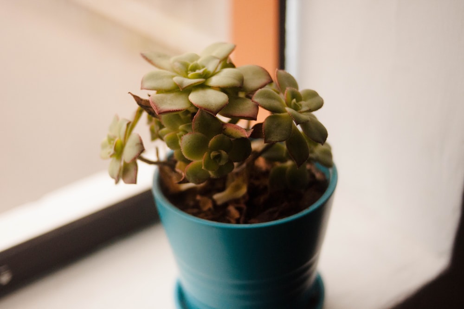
(1) What's your best estimate of how long the pot rim located at [261, 225] is?
A. 1.2 inches
B. 2.0 inches
C. 3.3 inches
D. 5.5 inches
Solution: C.
(2) how wide would u say the green succulent leaf located at [297, 147] is
Use inches.
Solution: 0.4 inches
